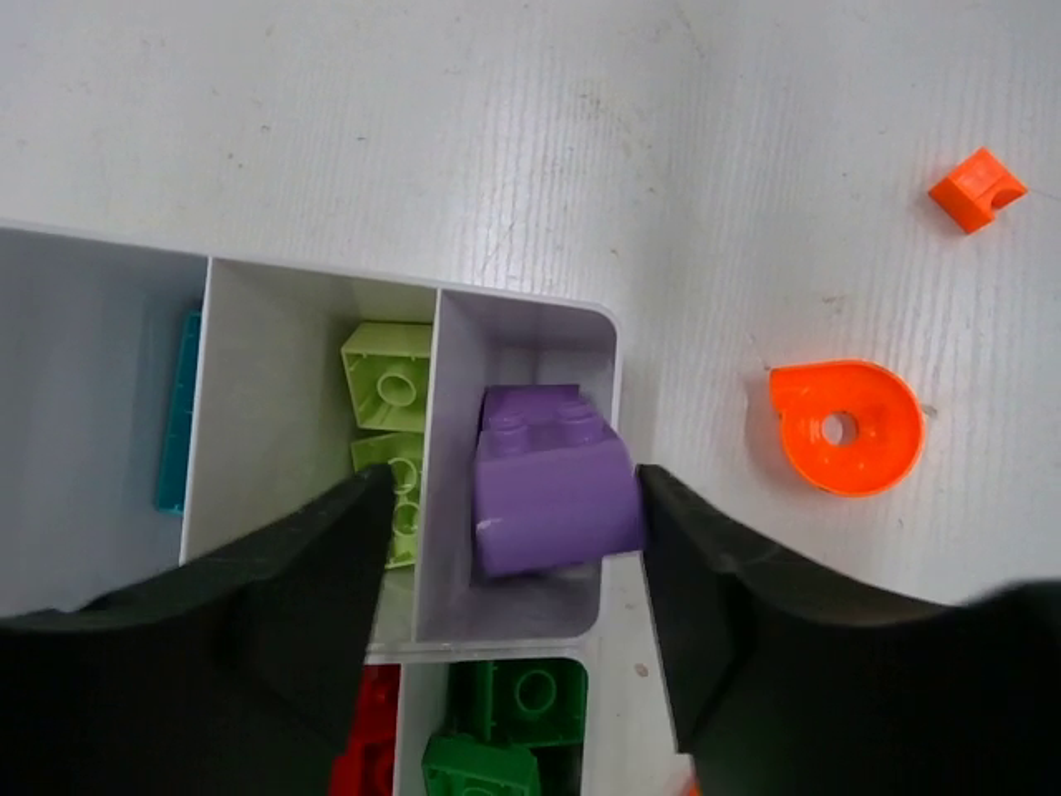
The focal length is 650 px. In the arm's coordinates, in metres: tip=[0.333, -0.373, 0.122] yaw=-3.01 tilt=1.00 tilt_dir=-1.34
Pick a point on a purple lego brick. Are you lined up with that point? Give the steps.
Purple lego brick: pixel (557, 498)
Spot straight below the gripper: (509, 477)
Offset right in the image ≈ 0.013 m
Offset up in the image ≈ -0.004 m
Image right, in the arm's axes = (cos(yaw), sin(yaw)) = (cos(-3.01), sin(-3.01)) = (-0.991, -0.131)
Image up, in the arm's axes = (-sin(yaw), cos(yaw)) = (0.131, -0.991)
Move = offset right × image right + offset up × image up = 0.013 × (-0.991, -0.131) + (-0.004) × (0.131, -0.991) = (-0.013, 0.002) m
Target = tip + move = (0.333, -0.373) + (-0.013, 0.002) = (0.320, -0.371) m
Distance to move = √((-0.013)² + 0.002²) = 0.013 m
Lined up (within 0.02 m)? 0.013 < 0.02, so yes
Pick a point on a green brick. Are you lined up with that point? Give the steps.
Green brick: pixel (461, 766)
Spot straight below the gripper: (509, 477)
Offset right in the image ≈ -0.021 m
Offset up in the image ≈ -0.080 m
Image right, in the arm's axes = (cos(yaw), sin(yaw)) = (cos(-3.01), sin(-3.01)) = (-0.991, -0.131)
Image up, in the arm's axes = (-sin(yaw), cos(yaw)) = (0.131, -0.991)
Move = offset right × image right + offset up × image up = -0.021 × (-0.991, -0.131) + (-0.080) × (0.131, -0.991) = (0.010, 0.082) m
Target = tip + move = (0.333, -0.373) + (0.010, 0.082) = (0.343, -0.291) m
Distance to move = √(0.010² + 0.082²) = 0.083 m
Lined up (within 0.02 m)? 0.083 ≥ 0.02, so no
